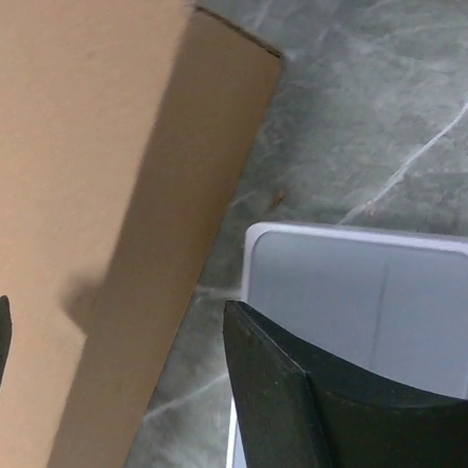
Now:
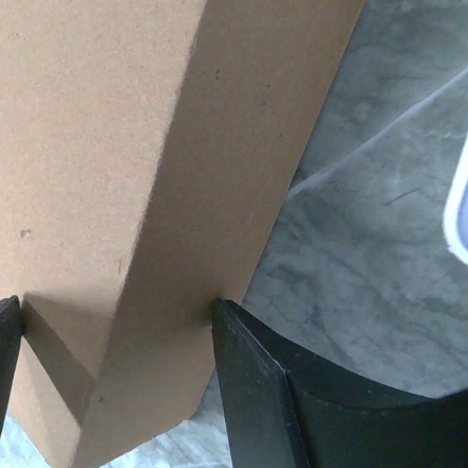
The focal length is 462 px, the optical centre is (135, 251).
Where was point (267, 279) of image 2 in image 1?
[152, 462]
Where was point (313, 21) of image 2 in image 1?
[157, 330]
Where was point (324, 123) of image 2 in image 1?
[177, 369]
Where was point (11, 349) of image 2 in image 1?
on the gripper
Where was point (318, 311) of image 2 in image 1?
out of view
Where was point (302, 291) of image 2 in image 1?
out of view
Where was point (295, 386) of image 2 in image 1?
on the gripper
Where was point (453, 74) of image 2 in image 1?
hidden
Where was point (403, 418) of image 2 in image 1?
on the gripper
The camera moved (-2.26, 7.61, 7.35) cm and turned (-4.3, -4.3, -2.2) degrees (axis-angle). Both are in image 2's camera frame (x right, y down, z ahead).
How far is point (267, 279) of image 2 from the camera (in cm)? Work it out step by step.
Match in image 1: (152, 462)
Lens distortion: small
Corrected for the turn = (152, 462) rotated by (4.3, 4.3, 2.2) degrees = (179, 423)
Parallax in y = 423 - 279 = 144 px
Pixels from centre = 423 - 251 = 172 px
Depth = (focal length · move down - pixels from centre · move ahead) / parallax = (462 · 7.61 - 172 · 7.35) / 144 = (3515.82 - 1264.2) / 144 = 2251.62 / 144 = 15.6 cm
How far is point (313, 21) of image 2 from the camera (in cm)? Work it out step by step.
Match in image 1: (157, 330)
Lens distortion: small
Corrected for the turn = (157, 330) rotated by (4.3, 4.3, 2.2) degrees = (189, 297)
Parallax in y = 297 - 21 = 276 px
Pixels from centre = 297 - 251 = 46 px
Depth = (focal length · move down - pixels from centre · move ahead) / parallax = (462 · 7.61 - 46 · 7.35) / 276 = (3515.82 - 338.1) / 276 = 3177.72 / 276 = 11.5 cm
